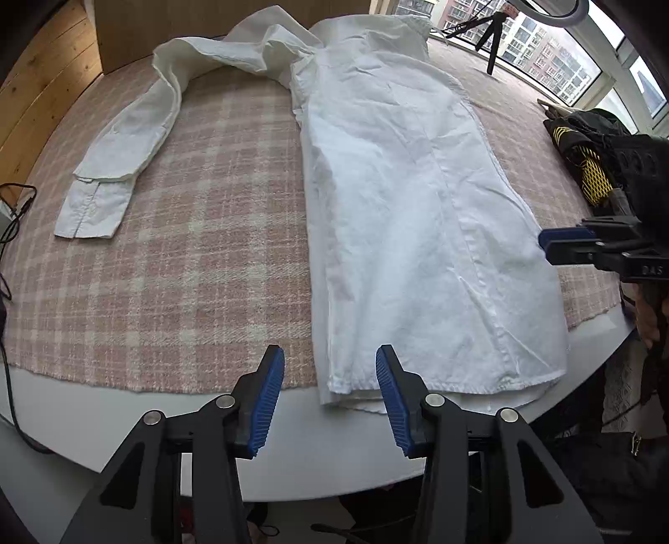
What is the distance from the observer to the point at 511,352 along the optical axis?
0.163 m

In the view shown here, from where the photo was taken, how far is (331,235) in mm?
157

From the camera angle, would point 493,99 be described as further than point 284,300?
Yes

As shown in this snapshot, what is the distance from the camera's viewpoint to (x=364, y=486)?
0.130 metres

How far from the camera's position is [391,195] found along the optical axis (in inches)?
6.83

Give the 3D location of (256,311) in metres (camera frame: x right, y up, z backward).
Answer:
(-0.047, -0.017, -0.155)

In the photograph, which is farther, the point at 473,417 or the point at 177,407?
the point at 177,407

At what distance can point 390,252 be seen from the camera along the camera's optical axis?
0.161 metres

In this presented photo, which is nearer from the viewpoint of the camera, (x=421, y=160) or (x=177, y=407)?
(x=177, y=407)

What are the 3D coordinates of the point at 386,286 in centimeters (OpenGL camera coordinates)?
(3.5, -0.2, -15.7)

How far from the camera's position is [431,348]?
0.154 m

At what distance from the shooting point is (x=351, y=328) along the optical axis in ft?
0.486

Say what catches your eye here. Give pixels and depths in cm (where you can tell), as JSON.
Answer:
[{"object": "white table", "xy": [292, 443], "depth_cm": 13.4}, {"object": "white shirt", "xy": [418, 209], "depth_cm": 17.5}, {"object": "tripod", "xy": [496, 32]}, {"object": "pink plaid cloth", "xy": [188, 250], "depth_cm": 16.0}]

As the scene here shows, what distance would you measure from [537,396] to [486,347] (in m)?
0.100

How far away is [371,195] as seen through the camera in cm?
16.8

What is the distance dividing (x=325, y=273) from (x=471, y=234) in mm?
125

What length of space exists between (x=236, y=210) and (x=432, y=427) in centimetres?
17.7
